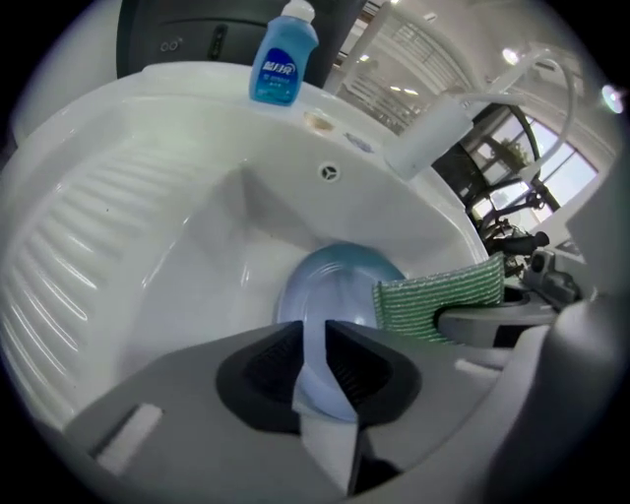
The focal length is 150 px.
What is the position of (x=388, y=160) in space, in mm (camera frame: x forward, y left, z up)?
(160, -89, 113)

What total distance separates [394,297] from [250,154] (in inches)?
7.77

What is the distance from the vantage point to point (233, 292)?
0.153m

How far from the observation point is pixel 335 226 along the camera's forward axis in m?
0.219

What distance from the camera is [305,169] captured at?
5.88 inches

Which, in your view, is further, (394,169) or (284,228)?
(284,228)

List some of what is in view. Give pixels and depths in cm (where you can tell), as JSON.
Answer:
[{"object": "blue bottle", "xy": [284, 64]}, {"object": "sink", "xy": [99, 246]}, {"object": "green scrubber", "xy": [437, 294], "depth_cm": 9.7}, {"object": "ribbed drainboard", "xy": [70, 246]}]

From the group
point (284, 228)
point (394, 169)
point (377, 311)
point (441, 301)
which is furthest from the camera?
point (284, 228)

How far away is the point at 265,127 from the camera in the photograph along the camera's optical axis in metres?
0.112

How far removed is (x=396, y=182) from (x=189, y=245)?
8.56 inches

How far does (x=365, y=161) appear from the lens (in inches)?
5.65

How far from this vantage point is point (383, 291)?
0.125 metres

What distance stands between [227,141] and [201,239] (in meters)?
0.104

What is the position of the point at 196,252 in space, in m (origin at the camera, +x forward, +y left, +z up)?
(0.095, 0.093, -0.002)

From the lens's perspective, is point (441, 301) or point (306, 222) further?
point (306, 222)

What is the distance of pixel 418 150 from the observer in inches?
5.20

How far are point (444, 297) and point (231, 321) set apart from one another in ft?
0.670

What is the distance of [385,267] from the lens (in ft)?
0.867
